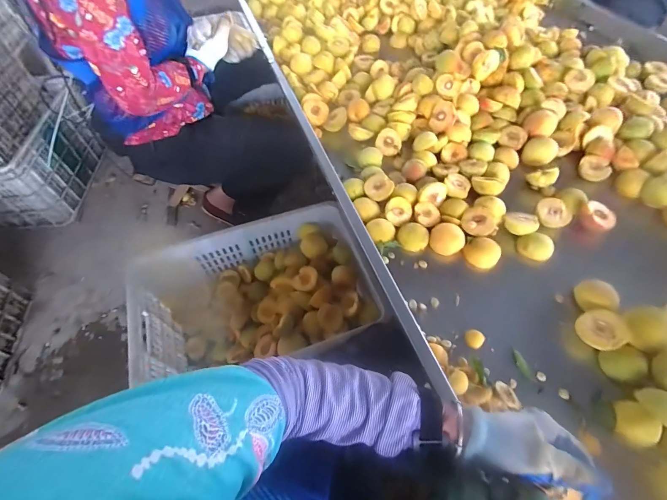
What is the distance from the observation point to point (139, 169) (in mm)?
991

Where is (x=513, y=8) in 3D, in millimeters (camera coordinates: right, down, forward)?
(627, -841, 1147)

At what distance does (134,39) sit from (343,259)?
2.121 ft

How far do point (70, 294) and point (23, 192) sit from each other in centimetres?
39.0

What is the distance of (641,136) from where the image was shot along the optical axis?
2.438 ft

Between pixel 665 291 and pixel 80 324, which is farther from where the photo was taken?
pixel 80 324

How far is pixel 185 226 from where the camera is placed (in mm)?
1202

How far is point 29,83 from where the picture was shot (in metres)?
1.181

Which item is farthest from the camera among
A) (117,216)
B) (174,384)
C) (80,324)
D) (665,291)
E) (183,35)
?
(117,216)

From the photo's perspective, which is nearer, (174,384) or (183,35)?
(174,384)

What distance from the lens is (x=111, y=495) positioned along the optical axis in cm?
15.6

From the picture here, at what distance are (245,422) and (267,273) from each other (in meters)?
0.673

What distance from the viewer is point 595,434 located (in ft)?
1.506

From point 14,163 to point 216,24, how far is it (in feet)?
2.655

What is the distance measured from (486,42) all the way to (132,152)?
3.322 feet

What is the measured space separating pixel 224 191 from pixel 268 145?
215 mm

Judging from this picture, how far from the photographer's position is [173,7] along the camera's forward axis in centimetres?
81.3

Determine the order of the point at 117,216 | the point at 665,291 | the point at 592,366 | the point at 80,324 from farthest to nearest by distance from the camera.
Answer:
the point at 117,216, the point at 80,324, the point at 665,291, the point at 592,366

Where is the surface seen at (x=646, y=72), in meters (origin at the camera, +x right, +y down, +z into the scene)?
(0.885, -0.504, 0.932)

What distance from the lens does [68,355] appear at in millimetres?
958

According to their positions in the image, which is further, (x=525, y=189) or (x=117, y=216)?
(x=117, y=216)

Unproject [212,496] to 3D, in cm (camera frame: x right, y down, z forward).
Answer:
(-8.1, 16.4, 21.9)

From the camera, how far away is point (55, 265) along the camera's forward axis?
3.640 feet
